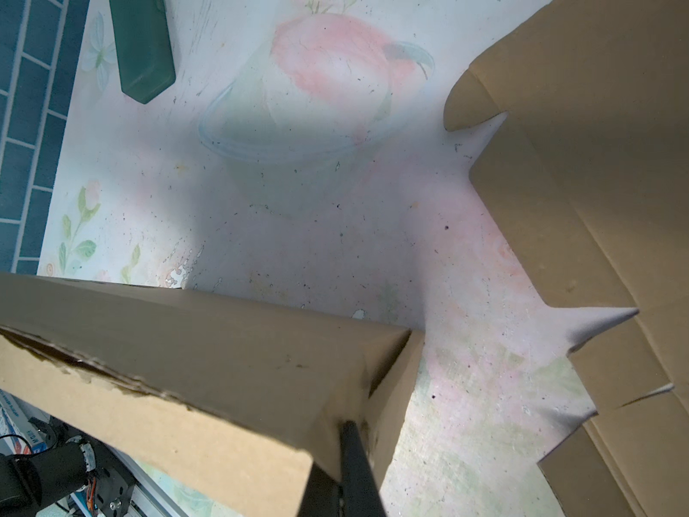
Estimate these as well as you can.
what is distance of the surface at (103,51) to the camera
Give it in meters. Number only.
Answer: 0.445
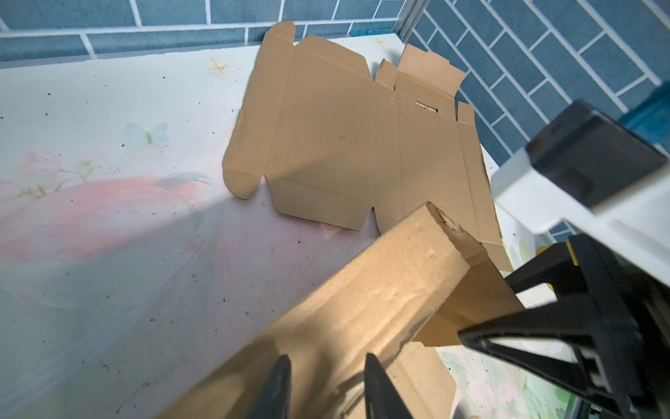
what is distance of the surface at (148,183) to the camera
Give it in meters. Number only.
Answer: 0.256
